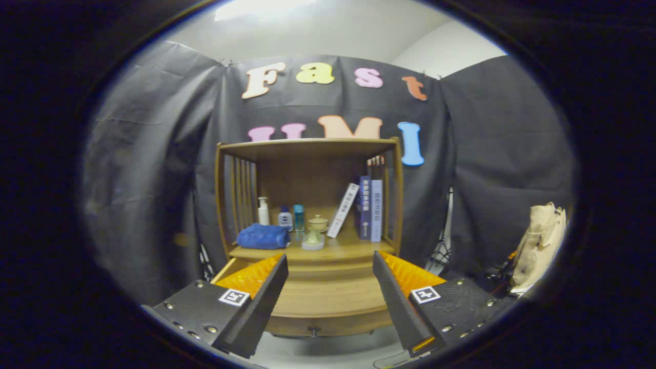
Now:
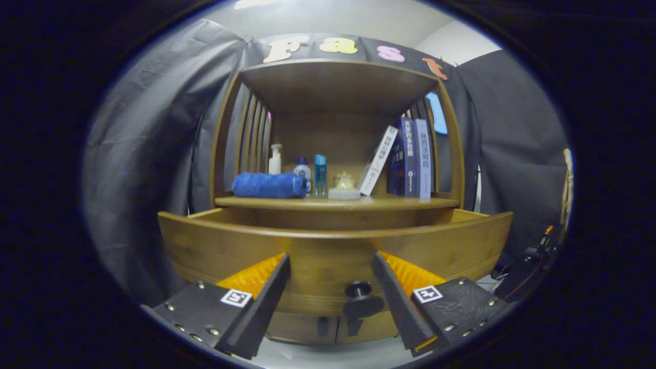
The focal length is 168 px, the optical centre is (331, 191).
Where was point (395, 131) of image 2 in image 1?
[356, 187]
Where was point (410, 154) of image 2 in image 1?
[365, 208]
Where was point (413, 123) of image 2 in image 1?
[370, 183]
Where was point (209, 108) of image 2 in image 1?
[199, 152]
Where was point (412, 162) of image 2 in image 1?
[367, 215]
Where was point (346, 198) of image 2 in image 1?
[314, 249]
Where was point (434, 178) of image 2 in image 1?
[384, 227]
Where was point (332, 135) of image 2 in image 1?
[308, 181]
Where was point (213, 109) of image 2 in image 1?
[204, 154]
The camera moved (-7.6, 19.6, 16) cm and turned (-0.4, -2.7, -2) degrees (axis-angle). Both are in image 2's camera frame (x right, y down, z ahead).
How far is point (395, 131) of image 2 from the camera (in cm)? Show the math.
In image 1: (356, 187)
Lens distortion: too large to triangulate
Estimated depth ≈ 47.0 cm
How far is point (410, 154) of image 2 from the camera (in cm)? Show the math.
In image 1: (365, 208)
Lens distortion: too large to triangulate
Estimated depth ≈ 43.5 cm
